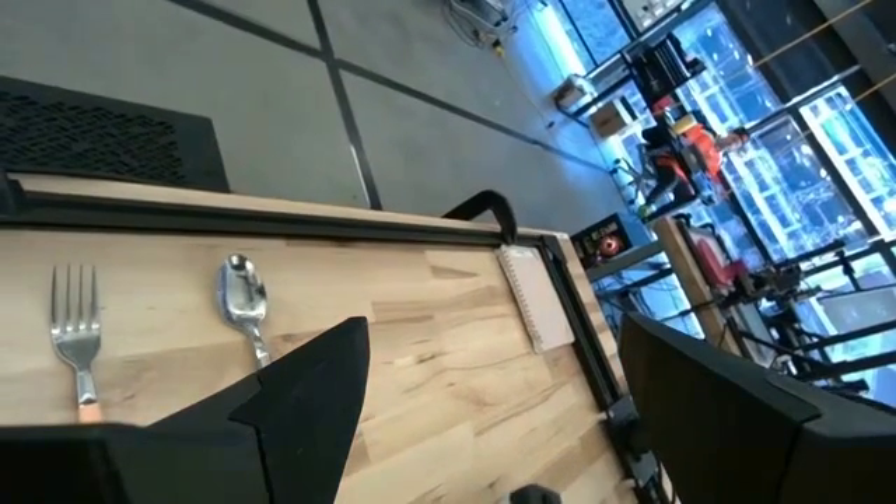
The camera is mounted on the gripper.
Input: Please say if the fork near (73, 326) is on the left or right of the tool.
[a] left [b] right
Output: [a] left
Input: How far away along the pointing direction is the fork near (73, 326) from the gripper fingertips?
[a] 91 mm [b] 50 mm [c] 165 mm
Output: [c] 165 mm
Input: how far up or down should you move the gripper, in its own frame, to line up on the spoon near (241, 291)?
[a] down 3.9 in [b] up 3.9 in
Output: [a] down 3.9 in
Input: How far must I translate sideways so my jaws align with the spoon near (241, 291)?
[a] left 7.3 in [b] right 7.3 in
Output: [a] left 7.3 in
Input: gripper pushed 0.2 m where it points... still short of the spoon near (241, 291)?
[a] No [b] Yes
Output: [b] Yes
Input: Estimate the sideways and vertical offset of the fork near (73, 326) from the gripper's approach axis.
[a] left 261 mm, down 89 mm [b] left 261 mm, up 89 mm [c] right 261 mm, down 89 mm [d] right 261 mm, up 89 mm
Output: [a] left 261 mm, down 89 mm
